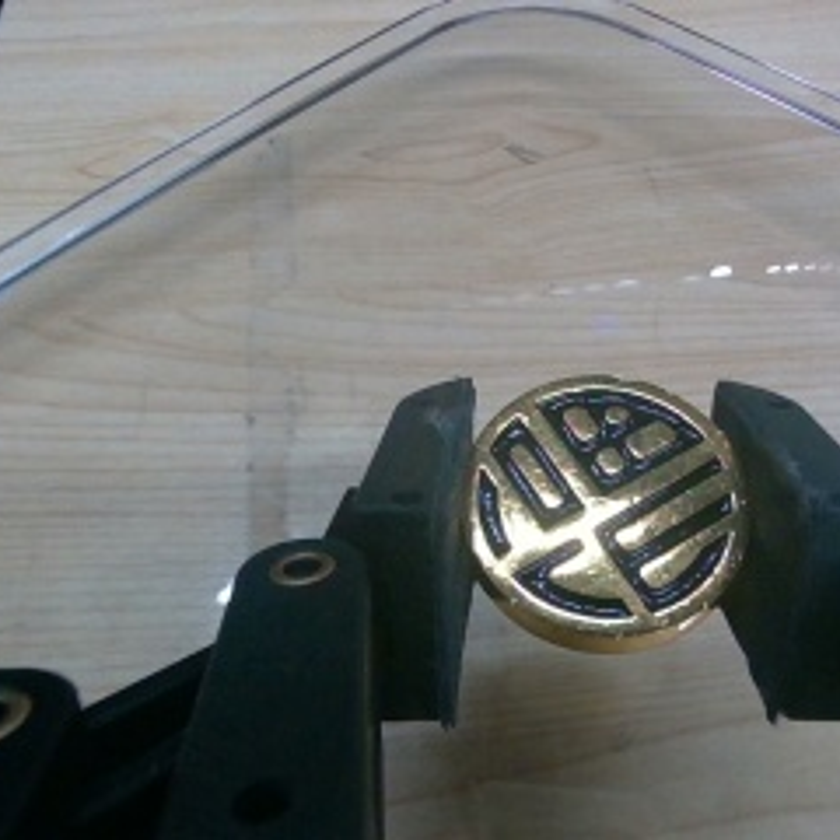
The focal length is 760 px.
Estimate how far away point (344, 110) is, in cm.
20.5
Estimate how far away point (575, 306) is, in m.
0.171
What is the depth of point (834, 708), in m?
0.080
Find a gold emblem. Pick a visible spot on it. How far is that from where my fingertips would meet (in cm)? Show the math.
Where the fingertips would meet: at (586, 471), depth ~ 11.4 cm
Gold emblem: at (607, 526), depth ~ 8.5 cm
Forward = object depth - fingertip depth = 8.5 - 11.4 = -2.9 cm
Right of the fingertips ~ 0.0 cm
Down from the fingertips ~ 0.4 cm
Distance = sqrt(forward**2 + right**2 + down**2) = sqrt((-2.9)**2 + 0.0**2 + 0.4**2) = 2.9 cm
